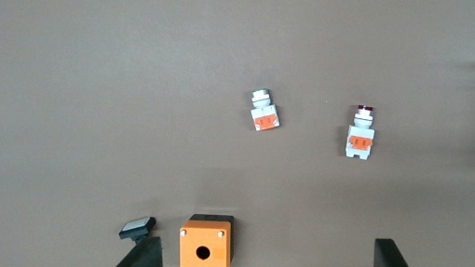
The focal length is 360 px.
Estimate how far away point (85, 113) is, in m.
0.593
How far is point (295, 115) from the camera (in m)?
0.586
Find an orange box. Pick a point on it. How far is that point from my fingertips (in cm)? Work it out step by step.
Where the fingertips would meet: pixel (268, 259), depth: about 16.4 cm
Orange box: pixel (206, 235), depth: about 54.5 cm
Forward = object depth - fingertip depth = 54.5 - 16.4 = 38.1 cm
Right of the fingertips: about -11.7 cm
Down from the fingertips: about 10.8 cm
Total distance = sqrt(forward^2 + right^2 + down^2) = sqrt(38.1^2 + (-11.7)^2 + 10.8^2) = 41.3 cm
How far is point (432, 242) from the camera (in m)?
0.598
